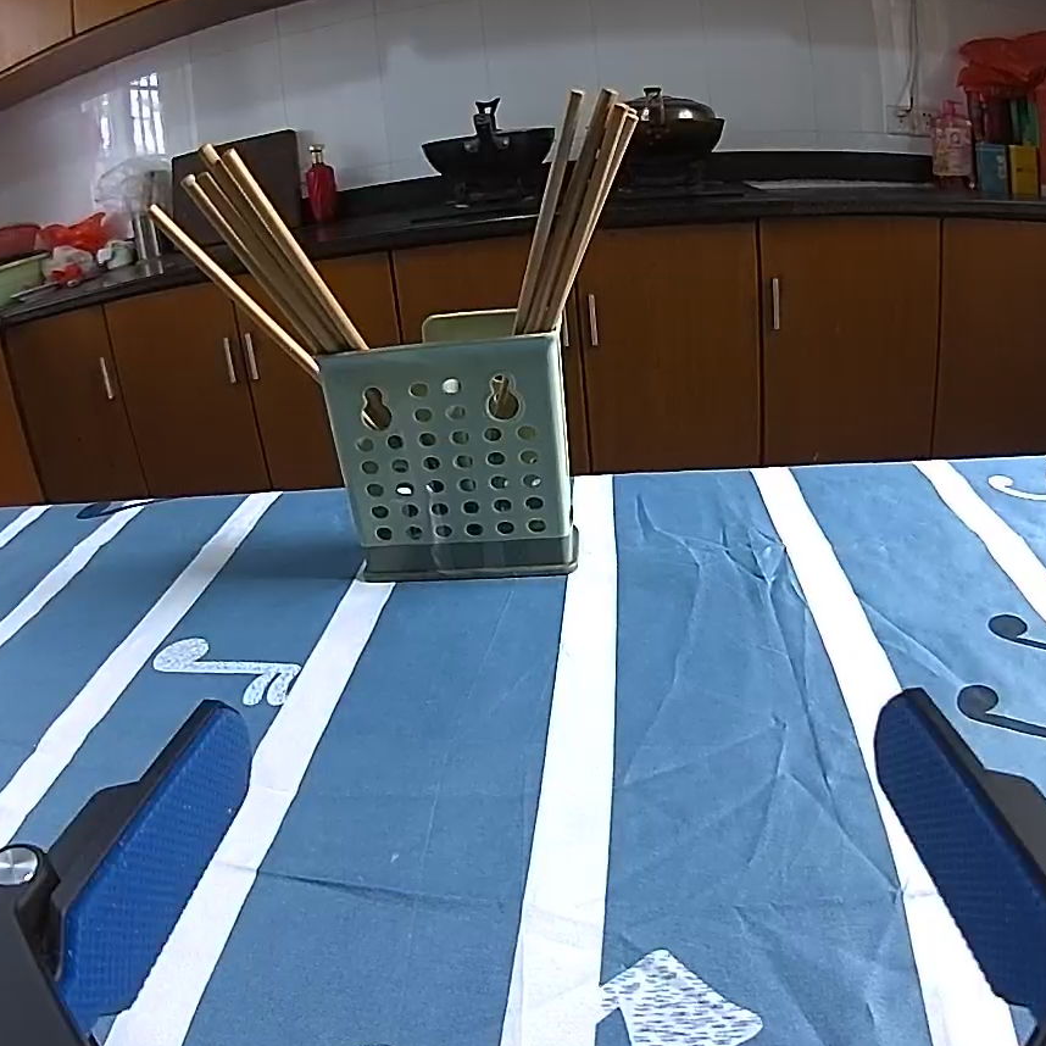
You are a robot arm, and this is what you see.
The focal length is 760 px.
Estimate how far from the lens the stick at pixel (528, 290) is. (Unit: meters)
0.366 m
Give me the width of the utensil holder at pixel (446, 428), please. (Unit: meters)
0.129 m
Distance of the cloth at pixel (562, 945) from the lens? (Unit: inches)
8.5 in
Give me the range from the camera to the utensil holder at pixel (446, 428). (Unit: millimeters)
402 mm
